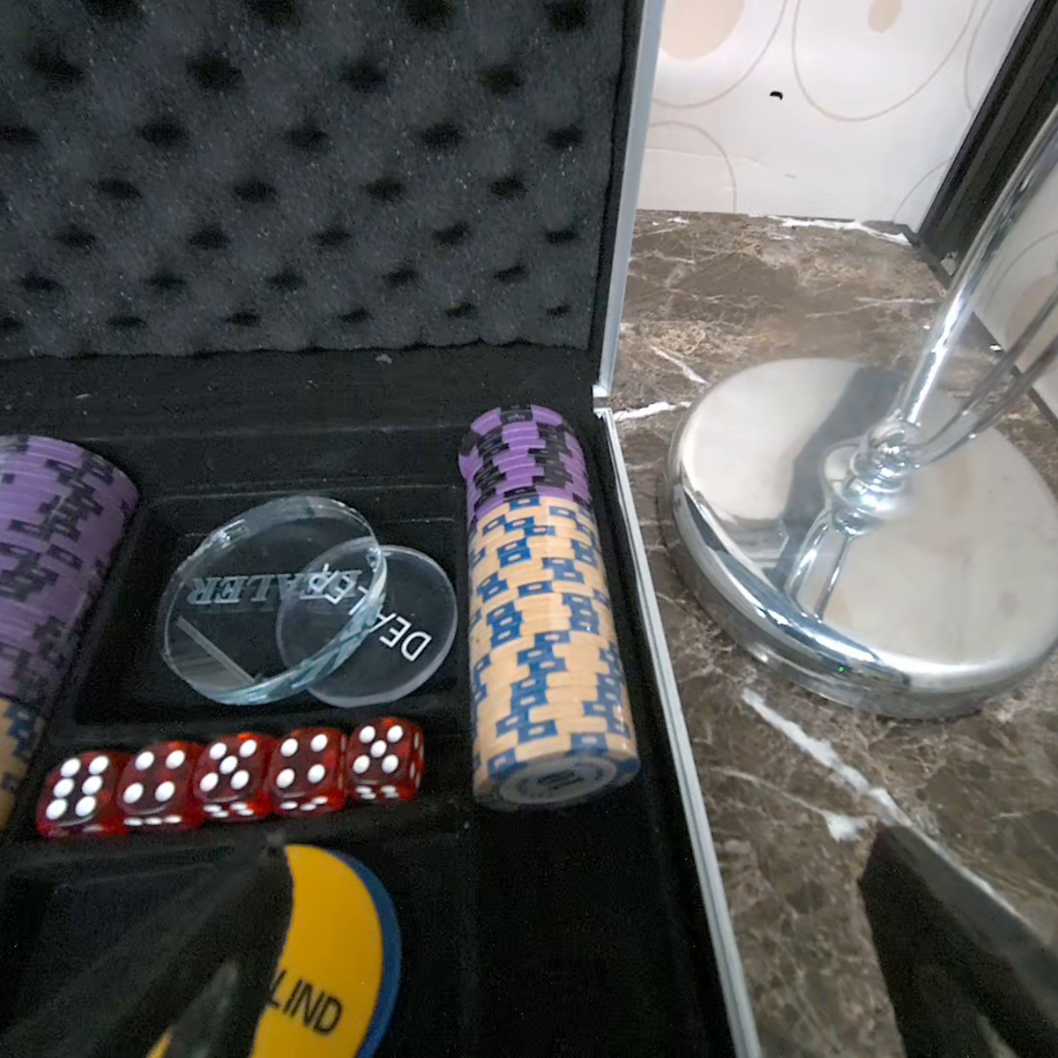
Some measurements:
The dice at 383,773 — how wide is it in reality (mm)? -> 18 mm
